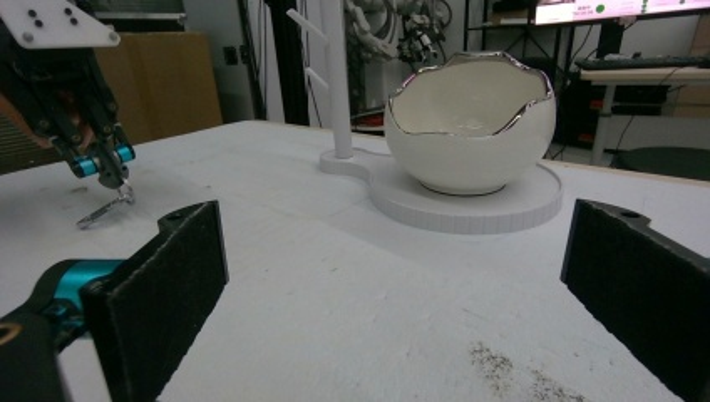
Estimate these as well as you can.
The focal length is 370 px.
Let me know the depth of pixel x=77, y=215.
=> about 345 millimetres
From this vantage point, how far off is pixel x=233, y=352?
=> about 172 millimetres
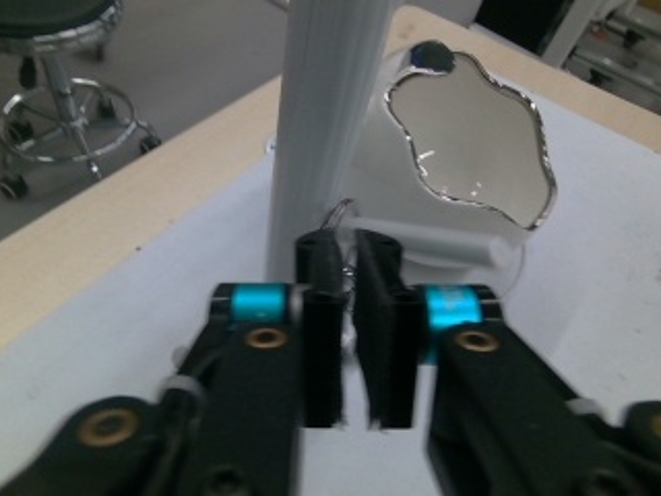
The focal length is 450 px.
Let me know the depth of pixel x=127, y=116.
=> about 1213 millimetres
From this vantage point, how far off is pixel x=38, y=325?
=> about 230 millimetres
